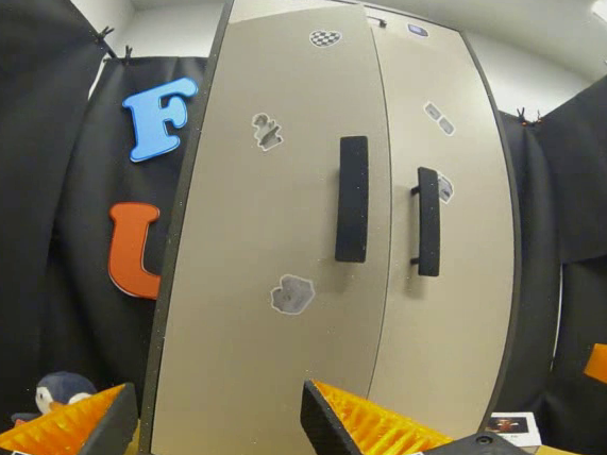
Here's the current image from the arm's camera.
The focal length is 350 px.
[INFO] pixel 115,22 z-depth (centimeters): 169.1
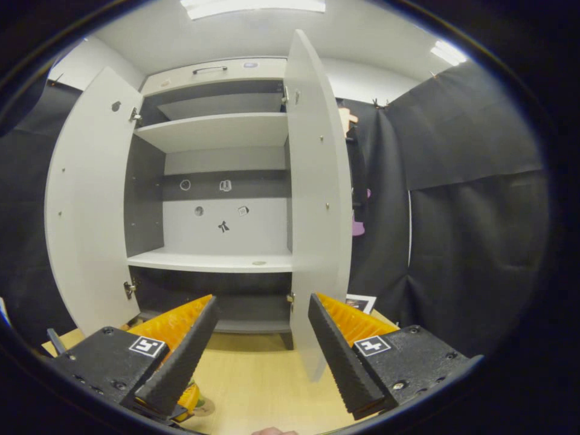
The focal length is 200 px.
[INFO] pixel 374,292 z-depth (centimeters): 102.4
